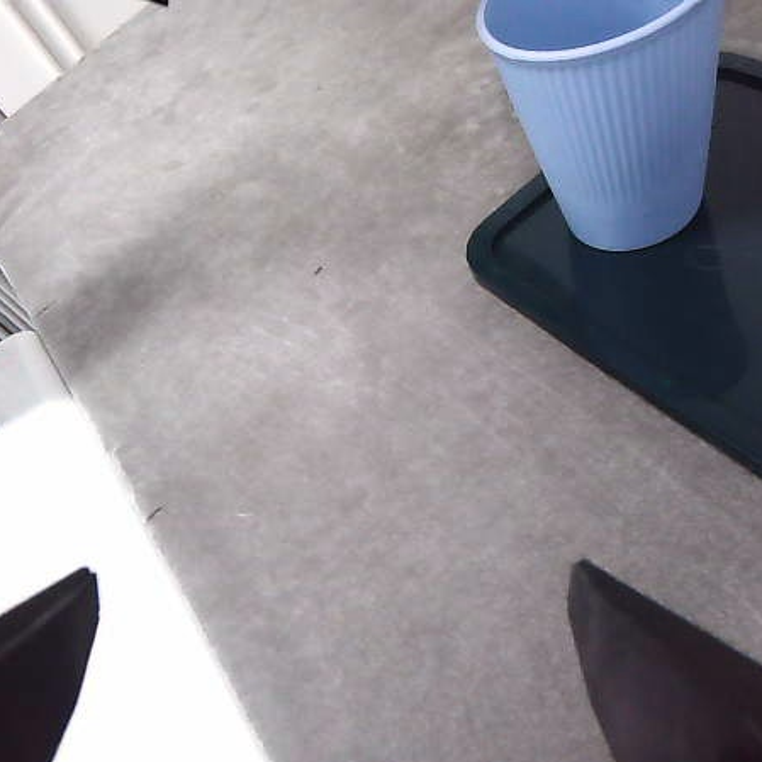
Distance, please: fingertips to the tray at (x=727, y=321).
Around 23.2 cm.

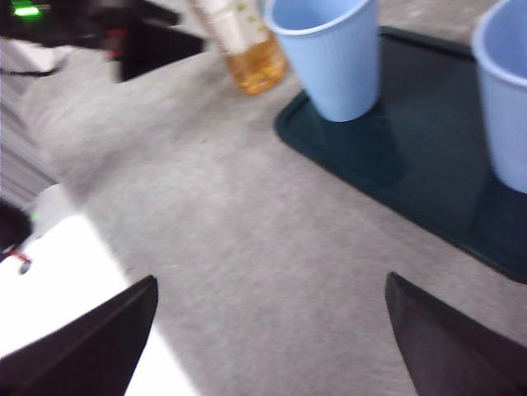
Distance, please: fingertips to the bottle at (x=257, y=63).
Around 31.6 cm.

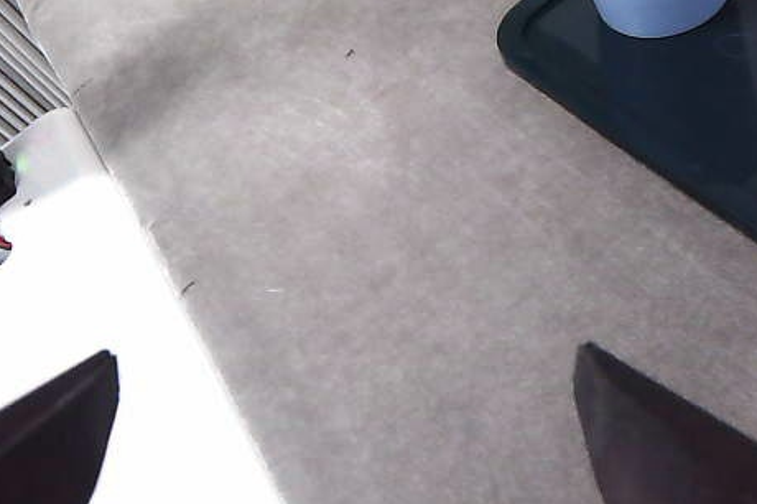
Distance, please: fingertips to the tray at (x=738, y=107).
Around 23.4 cm.

